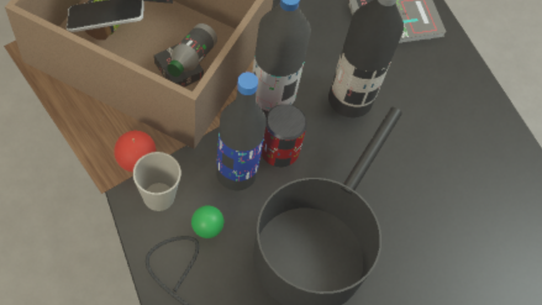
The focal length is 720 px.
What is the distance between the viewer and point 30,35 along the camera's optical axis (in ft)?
4.27

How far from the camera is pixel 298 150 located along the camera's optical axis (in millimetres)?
1319

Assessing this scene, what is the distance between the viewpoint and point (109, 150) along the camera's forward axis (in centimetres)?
133.4

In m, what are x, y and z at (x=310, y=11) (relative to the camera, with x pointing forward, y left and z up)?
(1.540, -0.082, 0.298)

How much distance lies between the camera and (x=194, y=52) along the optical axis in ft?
4.47

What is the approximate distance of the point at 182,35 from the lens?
4.838 ft

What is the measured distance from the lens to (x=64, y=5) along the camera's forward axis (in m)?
1.44

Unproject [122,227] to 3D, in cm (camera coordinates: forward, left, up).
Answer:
(126.4, 26.4, -13.4)

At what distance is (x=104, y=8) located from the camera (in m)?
1.37

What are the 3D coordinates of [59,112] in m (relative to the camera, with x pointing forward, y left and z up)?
(1.361, 0.409, 0.077)

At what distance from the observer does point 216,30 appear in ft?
4.88

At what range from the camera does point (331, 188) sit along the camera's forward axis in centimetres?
123.9
